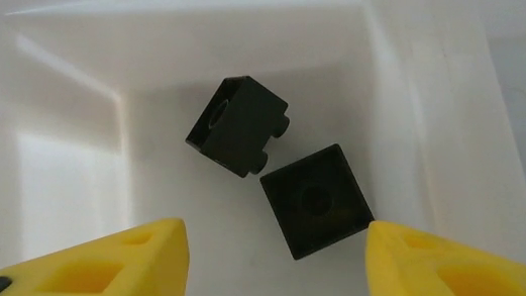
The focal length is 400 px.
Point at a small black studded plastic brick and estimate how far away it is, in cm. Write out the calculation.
Position in the image: (320, 207)
Endpoints: (298, 161), (335, 242)
Size in pixels = √((335 − 298)² + (242 − 161)²) = 89 px
Real size ≈ 3.2 cm
Distance from the camera = focal length × real size / size in pixels = 400 × 3.2 / 89 = 14.4 cm
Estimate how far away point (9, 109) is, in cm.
10.2
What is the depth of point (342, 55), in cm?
15.8
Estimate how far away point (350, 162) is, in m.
0.17
